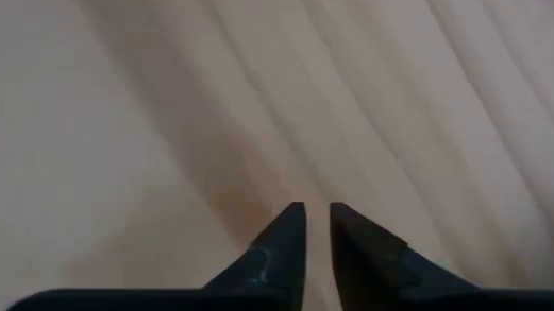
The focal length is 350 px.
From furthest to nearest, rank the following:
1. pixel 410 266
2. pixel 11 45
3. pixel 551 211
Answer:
pixel 551 211, pixel 11 45, pixel 410 266

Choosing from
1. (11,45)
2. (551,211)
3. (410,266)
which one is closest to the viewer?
(410,266)

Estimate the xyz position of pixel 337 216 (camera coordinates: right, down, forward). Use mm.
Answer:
(16, 16, 93)

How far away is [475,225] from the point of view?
0.168 meters

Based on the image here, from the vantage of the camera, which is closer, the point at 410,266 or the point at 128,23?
the point at 410,266

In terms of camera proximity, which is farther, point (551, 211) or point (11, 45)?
point (551, 211)

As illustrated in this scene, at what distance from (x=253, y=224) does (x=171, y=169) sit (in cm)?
4.5

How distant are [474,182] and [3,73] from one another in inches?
8.84

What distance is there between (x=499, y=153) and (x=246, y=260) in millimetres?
159

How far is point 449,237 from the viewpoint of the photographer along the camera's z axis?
0.167 metres

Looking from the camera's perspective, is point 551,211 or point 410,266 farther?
point 551,211

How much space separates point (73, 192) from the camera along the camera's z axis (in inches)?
5.99

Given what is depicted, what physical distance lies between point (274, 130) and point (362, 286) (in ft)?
0.325

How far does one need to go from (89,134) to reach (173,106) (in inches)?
1.53

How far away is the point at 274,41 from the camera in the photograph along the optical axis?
16.3 centimetres

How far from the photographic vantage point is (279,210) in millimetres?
160

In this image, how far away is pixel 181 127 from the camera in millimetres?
157

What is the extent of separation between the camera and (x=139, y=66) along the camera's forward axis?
15.7 cm

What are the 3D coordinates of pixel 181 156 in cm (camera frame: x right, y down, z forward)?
(-4.3, 0.1, 15.7)

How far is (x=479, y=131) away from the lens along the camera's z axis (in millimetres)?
171

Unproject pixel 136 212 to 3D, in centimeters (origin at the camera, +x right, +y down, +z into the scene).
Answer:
(-6.3, 2.6, 15.4)

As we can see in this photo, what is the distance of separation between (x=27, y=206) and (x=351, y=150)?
5.80 inches

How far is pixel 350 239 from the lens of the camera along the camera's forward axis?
0.259 feet
